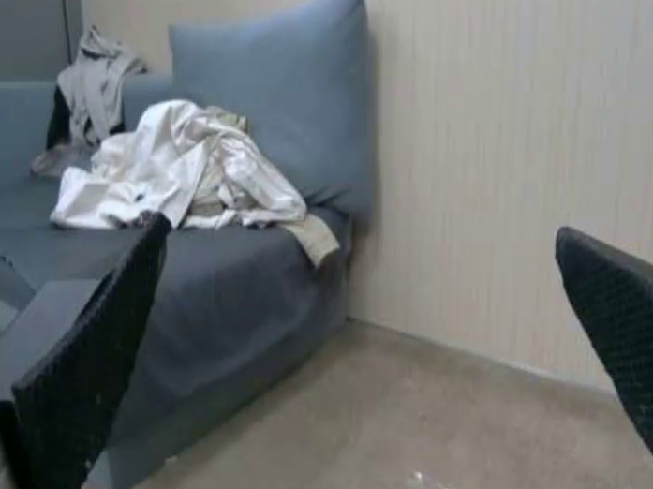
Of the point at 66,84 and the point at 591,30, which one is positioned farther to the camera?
the point at 66,84

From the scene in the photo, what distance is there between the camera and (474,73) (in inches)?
40.82

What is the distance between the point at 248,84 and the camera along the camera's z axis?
1203 mm

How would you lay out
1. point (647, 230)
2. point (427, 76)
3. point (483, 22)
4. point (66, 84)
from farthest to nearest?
point (66, 84)
point (427, 76)
point (483, 22)
point (647, 230)

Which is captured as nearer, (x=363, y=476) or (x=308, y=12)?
(x=363, y=476)

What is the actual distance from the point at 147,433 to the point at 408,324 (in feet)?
2.277

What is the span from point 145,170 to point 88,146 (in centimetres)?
72.9

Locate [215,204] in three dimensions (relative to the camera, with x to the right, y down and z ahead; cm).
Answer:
(-25.7, -6.8, 105.8)

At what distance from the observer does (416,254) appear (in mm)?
1189

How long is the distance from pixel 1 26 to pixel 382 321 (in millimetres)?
1607

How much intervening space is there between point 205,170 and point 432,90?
0.553 metres

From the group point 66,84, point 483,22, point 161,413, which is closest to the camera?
point 161,413

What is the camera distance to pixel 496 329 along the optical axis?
1.100 metres

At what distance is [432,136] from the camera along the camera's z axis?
111.5 cm

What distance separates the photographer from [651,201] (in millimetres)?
883

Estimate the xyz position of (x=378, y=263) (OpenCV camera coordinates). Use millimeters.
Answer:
(140, 41, 1258)

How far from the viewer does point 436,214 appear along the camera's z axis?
114.1 cm

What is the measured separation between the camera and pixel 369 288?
1.286 metres

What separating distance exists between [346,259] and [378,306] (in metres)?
0.151

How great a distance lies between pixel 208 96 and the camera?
1.275 meters

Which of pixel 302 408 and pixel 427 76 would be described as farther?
pixel 427 76

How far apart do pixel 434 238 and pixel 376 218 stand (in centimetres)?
16.6

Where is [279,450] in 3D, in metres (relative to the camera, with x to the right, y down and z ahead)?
(-0.090, 0.296, 0.876)
